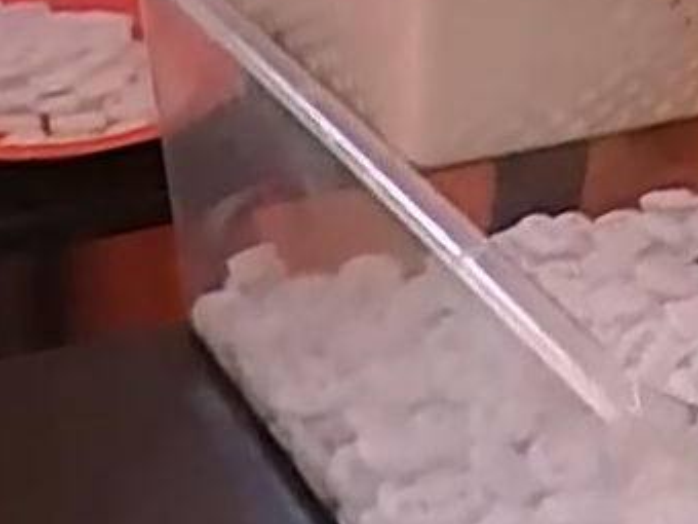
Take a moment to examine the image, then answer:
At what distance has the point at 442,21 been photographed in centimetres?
62.3

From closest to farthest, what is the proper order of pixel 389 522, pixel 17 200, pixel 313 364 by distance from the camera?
pixel 389 522, pixel 313 364, pixel 17 200

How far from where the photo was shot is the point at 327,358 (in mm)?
504

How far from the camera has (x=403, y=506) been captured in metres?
0.439

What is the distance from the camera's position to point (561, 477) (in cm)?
45.4

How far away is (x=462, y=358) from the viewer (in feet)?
1.657

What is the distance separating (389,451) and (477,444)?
2.5cm

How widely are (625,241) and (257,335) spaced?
0.515 ft

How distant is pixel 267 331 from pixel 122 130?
15.5 centimetres

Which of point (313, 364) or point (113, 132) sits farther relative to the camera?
point (113, 132)

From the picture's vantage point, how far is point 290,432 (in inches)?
18.67

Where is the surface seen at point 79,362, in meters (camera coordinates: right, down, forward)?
(-0.087, 0.032, 0.524)

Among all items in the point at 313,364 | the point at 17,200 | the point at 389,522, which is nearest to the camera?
the point at 389,522

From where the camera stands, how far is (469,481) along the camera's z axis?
1.469ft

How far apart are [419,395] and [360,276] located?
0.284 ft

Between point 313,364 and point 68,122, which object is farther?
point 68,122

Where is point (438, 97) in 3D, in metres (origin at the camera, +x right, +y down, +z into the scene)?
(0.036, -0.066, 0.643)

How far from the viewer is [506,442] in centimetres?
46.0

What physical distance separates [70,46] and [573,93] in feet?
0.698

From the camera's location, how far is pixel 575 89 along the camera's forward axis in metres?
0.655

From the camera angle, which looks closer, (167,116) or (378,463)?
(378,463)

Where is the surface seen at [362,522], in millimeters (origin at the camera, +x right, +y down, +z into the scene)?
(4, 70, 440)

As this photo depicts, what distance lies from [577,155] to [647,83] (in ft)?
0.188
